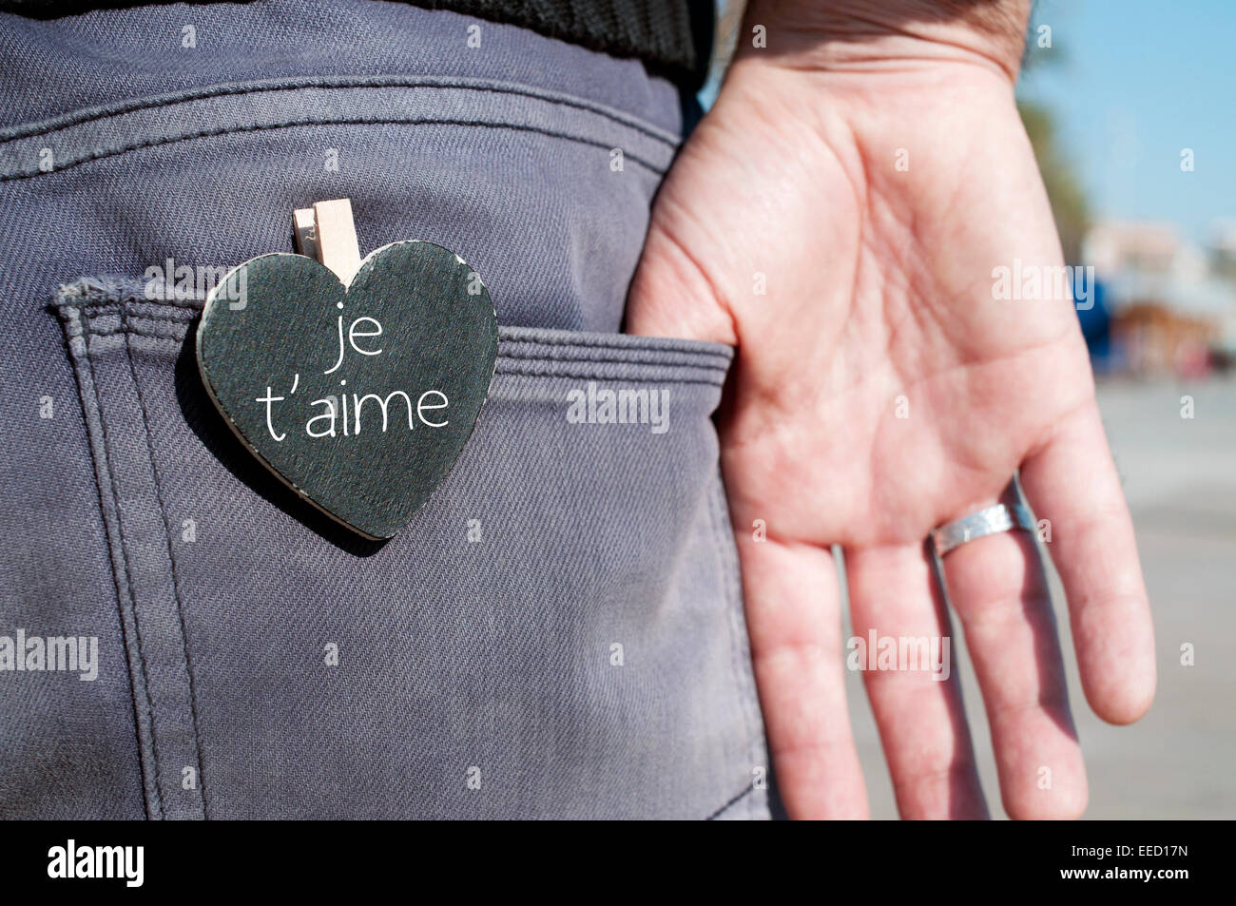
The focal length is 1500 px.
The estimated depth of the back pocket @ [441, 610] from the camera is 11.7 inches.
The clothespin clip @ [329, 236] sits 11.5 inches from the camera.
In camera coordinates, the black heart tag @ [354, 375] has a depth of 11.7 inches.
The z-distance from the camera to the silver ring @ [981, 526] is 14.8 inches.
